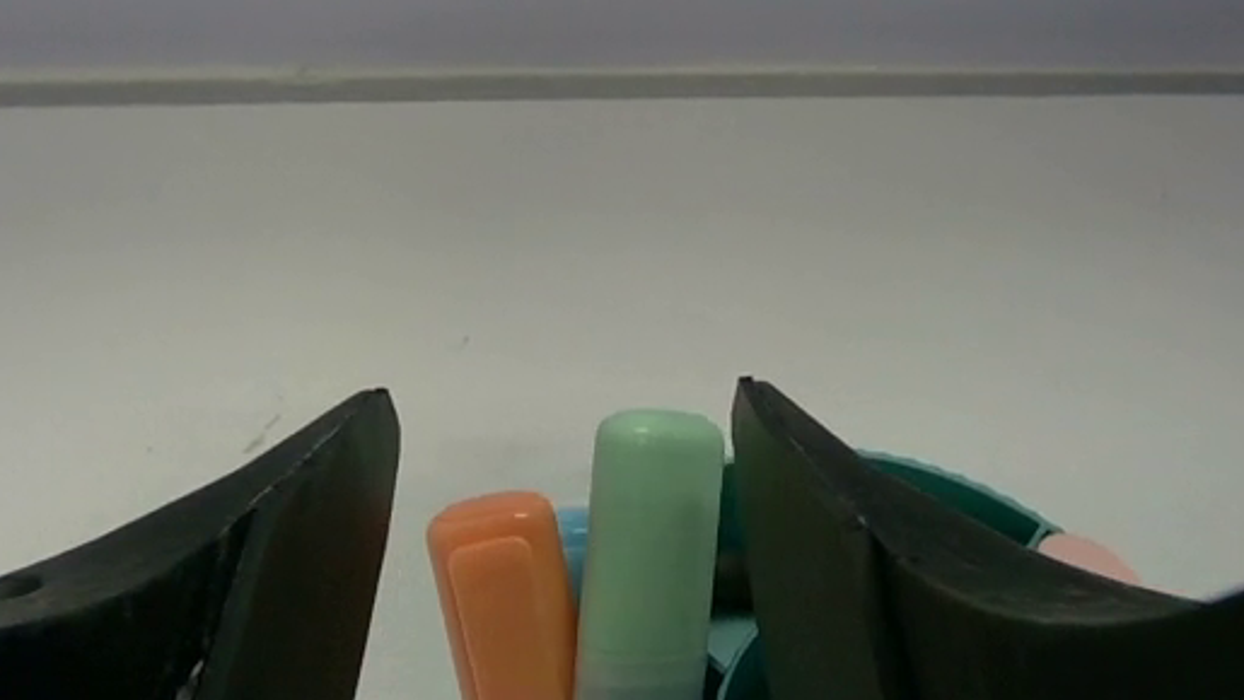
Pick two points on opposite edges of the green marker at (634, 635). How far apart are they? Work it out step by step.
Real span ≈ 2.2 cm
Opposite edges: (579, 631), (706, 642)
Span in the image = √((706 - 579)² + (642 - 631)²) = 127 px
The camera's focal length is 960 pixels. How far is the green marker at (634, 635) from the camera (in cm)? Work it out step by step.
Distance = focal length × real span / span in the image = 960 × 2.2 / 127 = 16.6 cm
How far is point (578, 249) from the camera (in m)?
0.393
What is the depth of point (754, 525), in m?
0.138
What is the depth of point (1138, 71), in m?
0.489
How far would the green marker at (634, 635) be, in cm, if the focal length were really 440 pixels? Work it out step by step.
Distance = focal length × real span / span in the image = 440 × 2.2 / 127 = 7.6 cm
